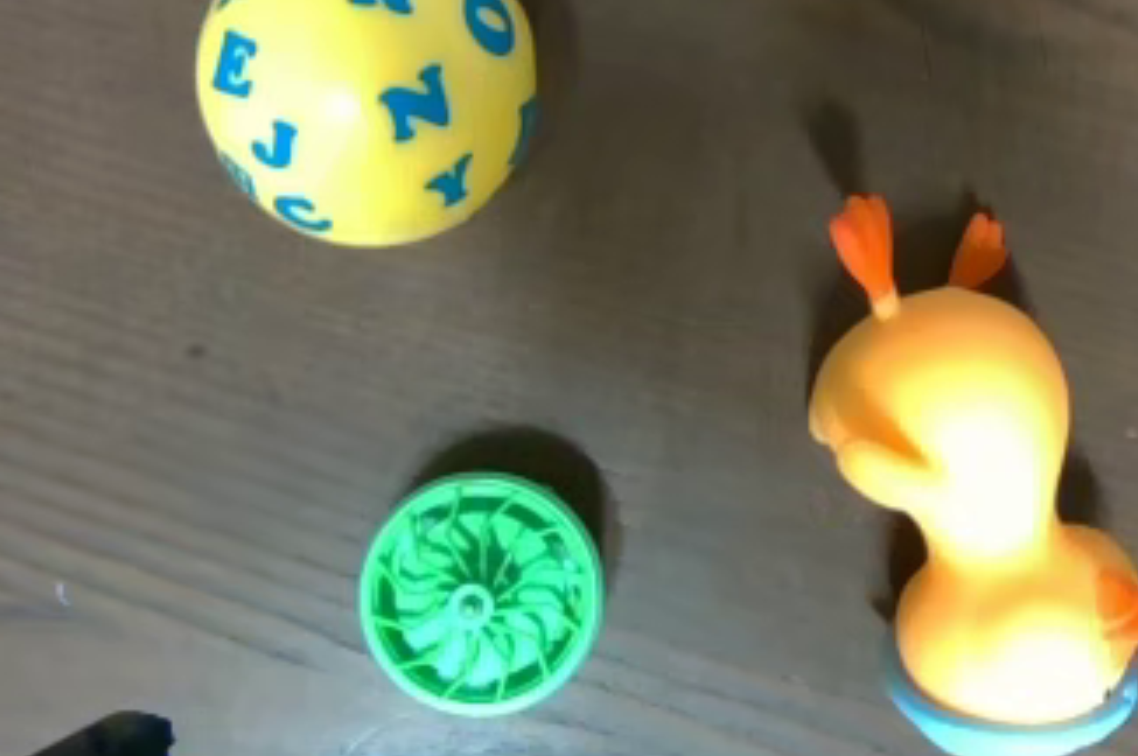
I'm trying to figure out if the yellow ball @ (365, 36) or the green disc toy @ (481, 568) is closer to the camera. Which?
[1] the green disc toy
[2] the yellow ball
Answer: 2
Does the green disc toy @ (481, 568) stretch wider than 0.08 m?
[1] No
[2] Yes
Answer: 1
